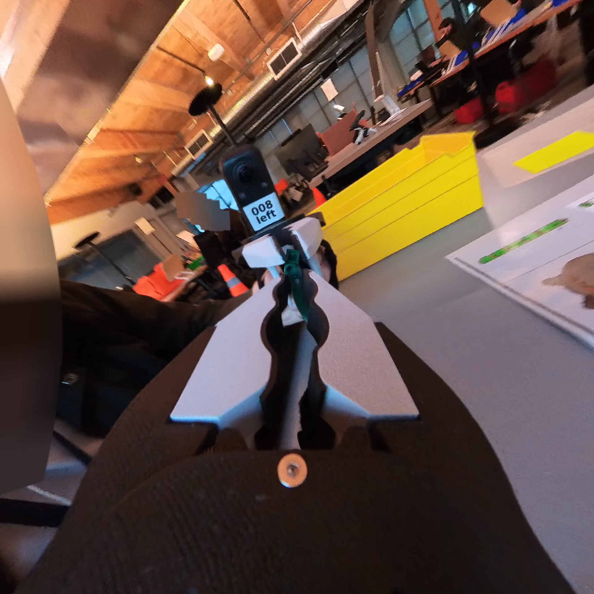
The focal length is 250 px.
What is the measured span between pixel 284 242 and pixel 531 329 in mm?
210

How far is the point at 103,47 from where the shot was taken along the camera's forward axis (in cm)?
234.3

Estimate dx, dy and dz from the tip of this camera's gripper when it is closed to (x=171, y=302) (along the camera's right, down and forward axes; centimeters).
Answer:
(-22.7, 2.3, 29.9)

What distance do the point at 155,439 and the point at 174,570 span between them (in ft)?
0.088

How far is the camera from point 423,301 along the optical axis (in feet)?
0.936

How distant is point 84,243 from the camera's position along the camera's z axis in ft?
12.801

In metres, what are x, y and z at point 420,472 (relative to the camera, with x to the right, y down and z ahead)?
(0.025, 0.035, 0.050)

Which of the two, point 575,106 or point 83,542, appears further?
point 575,106

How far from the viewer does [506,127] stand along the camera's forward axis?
7.821 ft

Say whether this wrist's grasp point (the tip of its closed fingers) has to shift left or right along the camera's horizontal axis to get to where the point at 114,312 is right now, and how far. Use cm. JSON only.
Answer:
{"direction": "left", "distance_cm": 26.8}

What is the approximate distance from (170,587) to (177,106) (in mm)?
6360

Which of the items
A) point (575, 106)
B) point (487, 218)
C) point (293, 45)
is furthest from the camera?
point (293, 45)

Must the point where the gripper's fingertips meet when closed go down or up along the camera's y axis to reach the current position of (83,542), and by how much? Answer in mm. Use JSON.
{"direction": "down", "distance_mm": 57}

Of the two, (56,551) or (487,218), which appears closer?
(56,551)

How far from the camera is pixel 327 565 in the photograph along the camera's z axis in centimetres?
3.9

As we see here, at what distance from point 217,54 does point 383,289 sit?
5518mm

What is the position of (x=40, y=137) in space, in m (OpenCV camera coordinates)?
(-2.936, -1.827, 2.854)

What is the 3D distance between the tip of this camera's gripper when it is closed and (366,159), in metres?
1.591

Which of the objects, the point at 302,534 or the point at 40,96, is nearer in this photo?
the point at 302,534

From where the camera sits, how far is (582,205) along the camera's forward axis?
9.95 inches

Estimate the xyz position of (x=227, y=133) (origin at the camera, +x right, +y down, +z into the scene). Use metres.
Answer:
(-0.695, -1.639, 2.503)

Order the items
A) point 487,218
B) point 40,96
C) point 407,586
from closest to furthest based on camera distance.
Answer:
point 407,586 < point 487,218 < point 40,96

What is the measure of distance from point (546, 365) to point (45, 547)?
42.8 cm

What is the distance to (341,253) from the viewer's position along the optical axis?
41.6 cm

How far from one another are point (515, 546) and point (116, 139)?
6.233m

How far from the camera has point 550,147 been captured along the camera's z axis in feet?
1.231

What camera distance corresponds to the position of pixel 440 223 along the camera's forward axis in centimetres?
37.7
